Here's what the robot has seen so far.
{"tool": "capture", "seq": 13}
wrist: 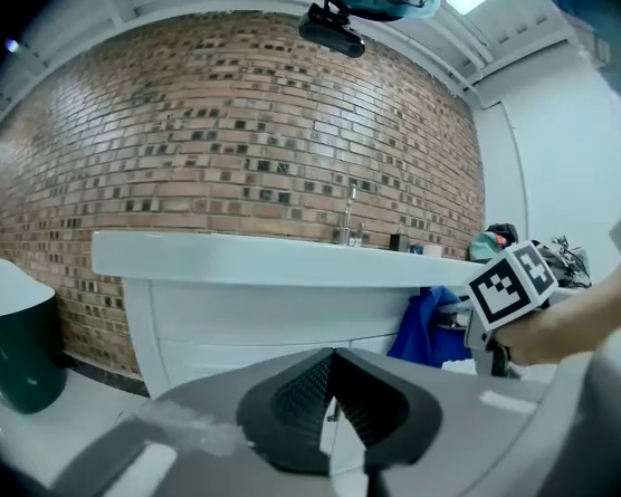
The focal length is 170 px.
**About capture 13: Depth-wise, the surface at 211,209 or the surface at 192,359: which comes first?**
the surface at 192,359

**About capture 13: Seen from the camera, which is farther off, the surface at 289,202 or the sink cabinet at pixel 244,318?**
the surface at 289,202

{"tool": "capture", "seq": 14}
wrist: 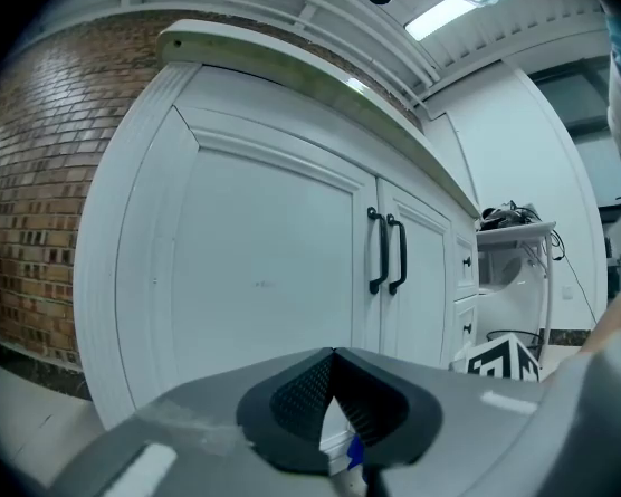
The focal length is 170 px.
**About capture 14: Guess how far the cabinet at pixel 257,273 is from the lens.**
about 0.152 m

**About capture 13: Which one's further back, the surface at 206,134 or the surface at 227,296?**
the surface at 206,134

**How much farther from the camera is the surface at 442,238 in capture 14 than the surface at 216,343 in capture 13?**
0.141 m

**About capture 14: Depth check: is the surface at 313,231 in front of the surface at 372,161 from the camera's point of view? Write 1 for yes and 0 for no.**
1

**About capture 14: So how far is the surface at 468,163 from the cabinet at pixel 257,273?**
about 1.955 m

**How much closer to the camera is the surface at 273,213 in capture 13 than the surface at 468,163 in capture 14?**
0.463 m

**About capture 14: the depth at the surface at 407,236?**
about 0.264 m

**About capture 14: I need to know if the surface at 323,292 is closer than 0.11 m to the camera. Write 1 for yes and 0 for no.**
0

